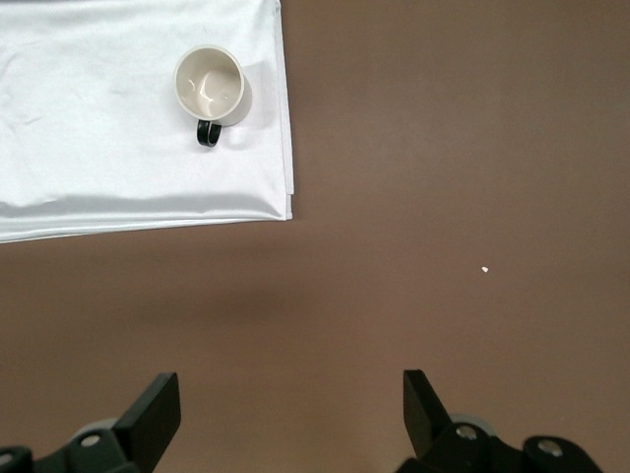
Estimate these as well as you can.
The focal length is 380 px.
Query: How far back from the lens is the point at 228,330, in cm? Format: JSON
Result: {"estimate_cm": 62.8}
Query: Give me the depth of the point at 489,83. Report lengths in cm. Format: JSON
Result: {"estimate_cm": 57.4}
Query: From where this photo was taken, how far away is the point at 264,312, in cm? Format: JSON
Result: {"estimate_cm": 62.4}
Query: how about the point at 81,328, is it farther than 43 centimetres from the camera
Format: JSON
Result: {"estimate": true}
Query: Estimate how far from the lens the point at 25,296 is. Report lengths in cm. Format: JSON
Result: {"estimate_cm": 62.6}
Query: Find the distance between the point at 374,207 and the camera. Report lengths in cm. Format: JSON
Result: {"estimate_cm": 60.1}
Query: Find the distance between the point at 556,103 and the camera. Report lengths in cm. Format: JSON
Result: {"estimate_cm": 57.5}
